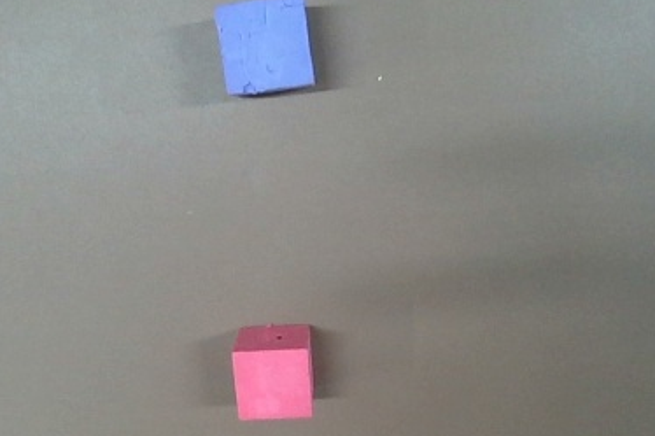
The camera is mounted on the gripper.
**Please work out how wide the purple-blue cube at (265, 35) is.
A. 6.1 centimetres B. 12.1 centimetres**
A

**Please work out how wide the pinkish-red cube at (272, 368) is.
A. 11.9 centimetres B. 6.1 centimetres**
B

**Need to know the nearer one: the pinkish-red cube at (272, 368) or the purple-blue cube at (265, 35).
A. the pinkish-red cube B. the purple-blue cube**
B

